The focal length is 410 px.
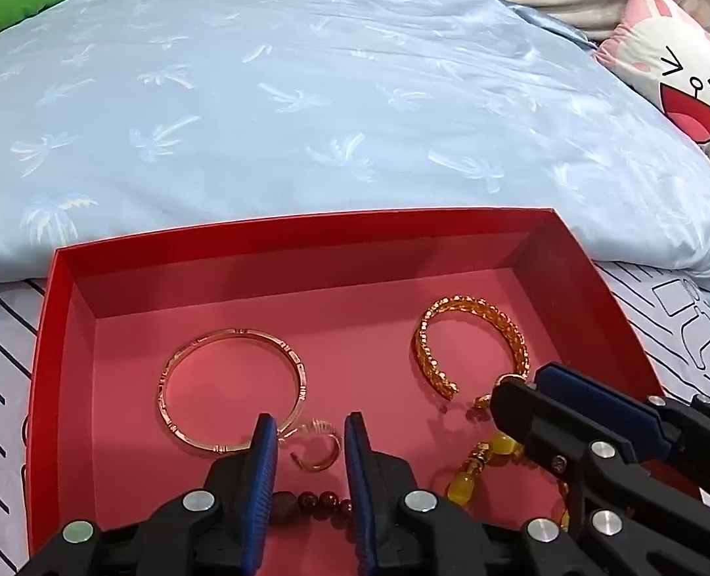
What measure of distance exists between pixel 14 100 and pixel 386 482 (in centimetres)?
36.2

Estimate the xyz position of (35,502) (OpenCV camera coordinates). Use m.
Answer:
(-0.090, 0.060, 0.076)

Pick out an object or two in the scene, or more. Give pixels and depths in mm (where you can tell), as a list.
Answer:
- pale blue quilt [309, 123]: 231 mm
- thin bangle [230, 334]
- rose-gold hoop earring [314, 453]
- red tray [67, 352]: 124 mm

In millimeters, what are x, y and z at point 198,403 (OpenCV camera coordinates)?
(-63, 47, 150)

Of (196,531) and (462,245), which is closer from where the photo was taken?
(196,531)

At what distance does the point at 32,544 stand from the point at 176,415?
0.082 meters

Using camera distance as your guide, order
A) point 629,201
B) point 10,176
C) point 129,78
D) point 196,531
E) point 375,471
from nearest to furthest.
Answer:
point 196,531 → point 375,471 → point 10,176 → point 129,78 → point 629,201

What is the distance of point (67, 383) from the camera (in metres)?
0.119

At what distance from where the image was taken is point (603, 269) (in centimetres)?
25.5

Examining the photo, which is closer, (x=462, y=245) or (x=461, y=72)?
(x=462, y=245)

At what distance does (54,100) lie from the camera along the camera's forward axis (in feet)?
0.697

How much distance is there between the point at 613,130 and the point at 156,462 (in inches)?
21.15

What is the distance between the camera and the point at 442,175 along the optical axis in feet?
0.735

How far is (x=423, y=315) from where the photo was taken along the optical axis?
0.194 meters

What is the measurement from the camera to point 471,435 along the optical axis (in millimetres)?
164

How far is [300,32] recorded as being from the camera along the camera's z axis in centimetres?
34.1

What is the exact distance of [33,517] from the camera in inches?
2.85

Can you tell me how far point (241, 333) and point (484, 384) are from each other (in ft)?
0.376
